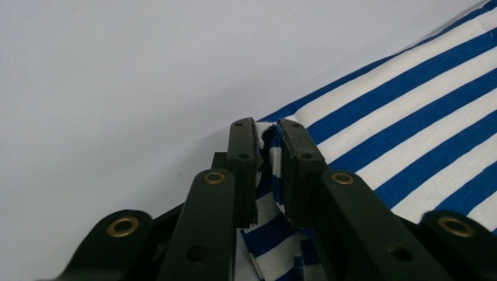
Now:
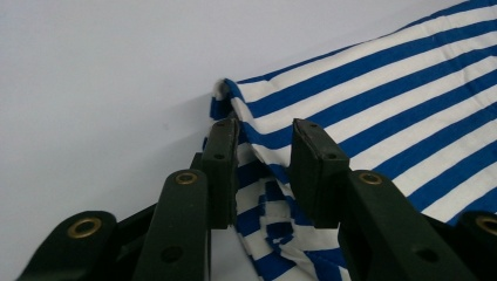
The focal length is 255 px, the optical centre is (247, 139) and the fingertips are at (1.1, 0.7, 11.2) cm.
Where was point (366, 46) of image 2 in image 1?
[407, 56]
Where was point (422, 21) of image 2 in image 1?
[474, 16]
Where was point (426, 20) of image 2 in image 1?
[479, 14]
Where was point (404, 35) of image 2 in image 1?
[455, 36]
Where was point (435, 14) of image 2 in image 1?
[490, 4]
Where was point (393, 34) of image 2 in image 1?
[440, 36]
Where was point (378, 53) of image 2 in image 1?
[423, 64]
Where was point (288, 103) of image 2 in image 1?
[318, 141]
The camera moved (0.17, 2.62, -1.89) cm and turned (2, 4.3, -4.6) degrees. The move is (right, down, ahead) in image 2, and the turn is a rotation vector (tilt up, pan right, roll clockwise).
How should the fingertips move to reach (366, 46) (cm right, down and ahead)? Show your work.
In image 1: (407, 56)
Lens distortion: small
Without the rotation = (407, 56) rotated by (-2, -4.3, 4.6) degrees = (386, 81)
Parallax in y = 81 - 46 = 35 px
Pixels from centre = 81 - 139 = -58 px
Depth = (focal length * move down - pixels from centre * move ahead) / parallax = (255 * 2.62 - (-58) * (-1.89)) / 35 = (668.1 - 109.62) / 35 = 558.48 / 35 = 16.0 cm
Right of the camera = (x - centre x) * depth / focal length = (366 - 247) * 16.0 / 255 = 7.5 cm
Down from the camera = (y - centre y) * depth / focal length = (46 - 139) * 16.0 / 255 = -5.8 cm
Offset = (right, down, depth) - fingertips = (7.5, -5.8, 16.0) - (1.1, 0.7, 11.2) = (6.4, -6.5, 4.8) cm
Between the fingers? no
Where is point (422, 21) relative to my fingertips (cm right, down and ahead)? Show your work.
In image 1: (474, 16)
Lens distortion: small
Without the rotation = (474, 16) rotated by (-2, -4.3, 4.6) degrees = (447, 50)
Parallax in y = 50 - 21 = 29 px
Pixels from centre = 50 - 139 = -89 px
Depth = (focal length * move down - pixels from centre * move ahead) / parallax = (255 * 2.62 - (-89) * (-1.89)) / 29 = (668.1 - 168.21) / 29 = 499.89 / 29 = 17.2 cm
Right of the camera ≈ 12.0 cm
Down from the camera ≈ -8.1 cm
Offset = (right, down, depth) - fingertips = (12.0, -8.1, 17.2) - (1.1, 0.7, 11.2) = (10.9, -8.8, 6.0) cm
Between the fingers? no
